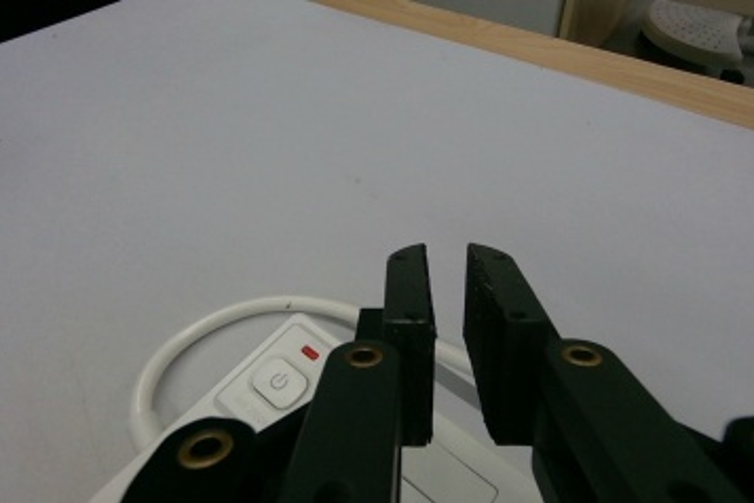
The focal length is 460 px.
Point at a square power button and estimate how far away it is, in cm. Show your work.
Location: (277, 381)
Edges: (265, 398), (294, 368)
Apparent size = √((294 − 265)² + (398 − 368)²) = 42 px
Physical size ≈ 1.3 cm
Depth = focal length × physical size ÷ apparent size = 460 × 1.3 ÷ 42 = 14.2 cm
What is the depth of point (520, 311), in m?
0.077
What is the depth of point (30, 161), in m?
0.278
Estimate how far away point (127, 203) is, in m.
0.249
